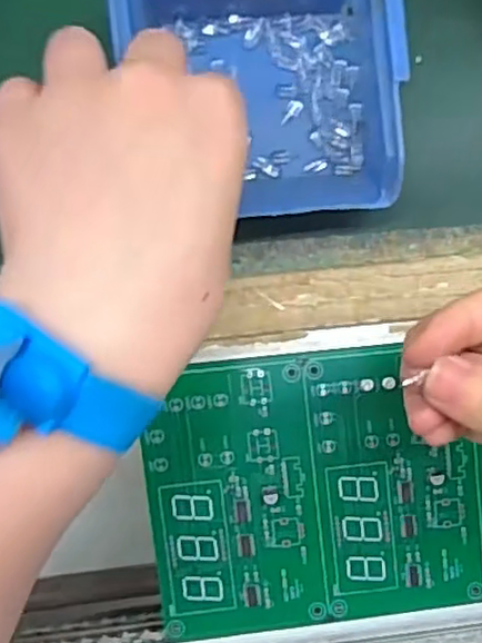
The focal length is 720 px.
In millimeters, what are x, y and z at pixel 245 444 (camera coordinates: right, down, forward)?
(3, 57, 327)

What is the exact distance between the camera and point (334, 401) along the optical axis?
0.326 metres

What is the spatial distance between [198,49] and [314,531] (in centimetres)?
21.2

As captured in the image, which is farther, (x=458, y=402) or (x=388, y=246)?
(x=388, y=246)

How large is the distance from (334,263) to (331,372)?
0.158 ft

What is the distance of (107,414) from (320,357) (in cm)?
14.3

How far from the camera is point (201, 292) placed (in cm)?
22.1

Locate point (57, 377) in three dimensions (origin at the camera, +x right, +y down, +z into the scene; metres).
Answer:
(-0.046, 0.016, 0.191)

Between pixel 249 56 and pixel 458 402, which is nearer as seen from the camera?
pixel 458 402

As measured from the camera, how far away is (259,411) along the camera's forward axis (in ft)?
1.075

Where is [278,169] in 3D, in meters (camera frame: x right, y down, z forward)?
(0.018, -0.062, 0.326)

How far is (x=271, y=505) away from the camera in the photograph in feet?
1.060

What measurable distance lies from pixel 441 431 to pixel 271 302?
0.109 m

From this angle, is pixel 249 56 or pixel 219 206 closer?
pixel 219 206

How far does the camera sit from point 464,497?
0.321 meters

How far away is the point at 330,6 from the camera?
0.329 meters

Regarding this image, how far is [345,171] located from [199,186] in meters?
0.119

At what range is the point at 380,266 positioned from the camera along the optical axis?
32.2cm

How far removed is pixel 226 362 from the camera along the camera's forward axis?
33.0 cm

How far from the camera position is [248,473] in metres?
0.325
